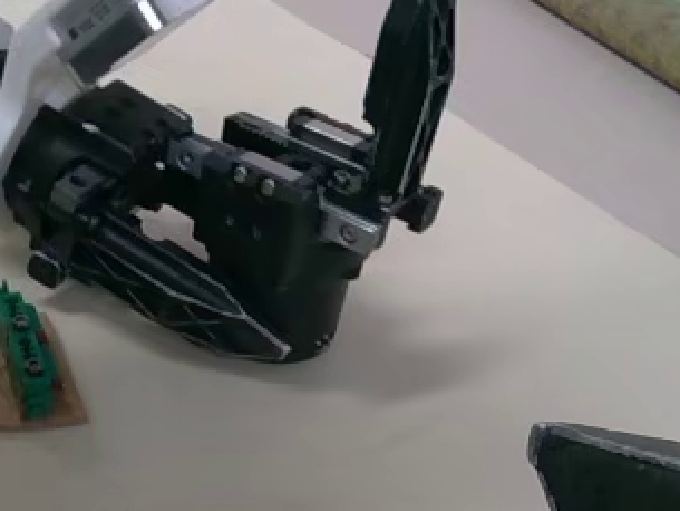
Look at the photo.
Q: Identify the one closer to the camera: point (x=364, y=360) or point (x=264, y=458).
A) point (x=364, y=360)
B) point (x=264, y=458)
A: B
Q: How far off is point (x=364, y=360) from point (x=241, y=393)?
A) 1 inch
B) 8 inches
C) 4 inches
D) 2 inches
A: D
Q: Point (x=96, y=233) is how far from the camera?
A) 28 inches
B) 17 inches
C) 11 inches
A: C
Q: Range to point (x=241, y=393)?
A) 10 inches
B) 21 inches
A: A
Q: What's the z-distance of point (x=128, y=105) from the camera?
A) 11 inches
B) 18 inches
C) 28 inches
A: A
